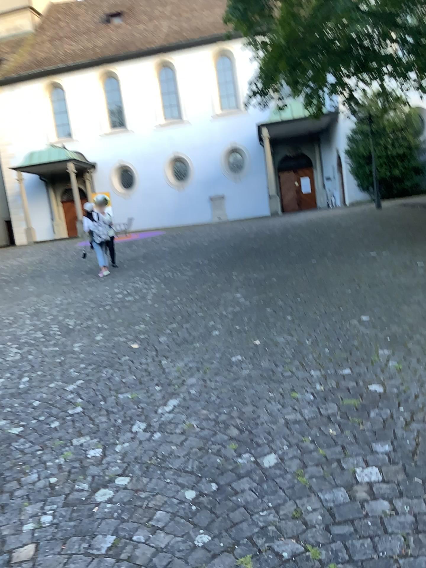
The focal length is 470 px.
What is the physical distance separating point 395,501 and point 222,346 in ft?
7.64

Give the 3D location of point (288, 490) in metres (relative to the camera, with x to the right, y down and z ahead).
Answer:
(0.34, 0.93, 2.07)

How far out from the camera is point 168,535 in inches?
75.9

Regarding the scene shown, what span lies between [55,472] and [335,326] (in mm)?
2556

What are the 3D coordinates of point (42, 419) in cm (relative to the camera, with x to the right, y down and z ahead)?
(-116, 97, 322)

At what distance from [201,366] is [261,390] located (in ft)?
2.44

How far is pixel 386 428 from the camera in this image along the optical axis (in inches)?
94.7

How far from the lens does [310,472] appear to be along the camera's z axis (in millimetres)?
2156

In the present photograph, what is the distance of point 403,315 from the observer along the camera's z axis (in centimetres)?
410

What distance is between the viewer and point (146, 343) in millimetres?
4508

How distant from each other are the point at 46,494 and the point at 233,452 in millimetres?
950

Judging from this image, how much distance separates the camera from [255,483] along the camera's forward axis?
85.0 inches

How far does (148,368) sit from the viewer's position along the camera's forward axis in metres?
3.87

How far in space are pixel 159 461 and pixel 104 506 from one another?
377 mm

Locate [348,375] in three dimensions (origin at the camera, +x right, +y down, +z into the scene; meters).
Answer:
(0.89, 0.63, 3.09)

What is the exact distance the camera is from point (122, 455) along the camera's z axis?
8.53 feet

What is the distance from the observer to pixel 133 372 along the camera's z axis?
382 cm
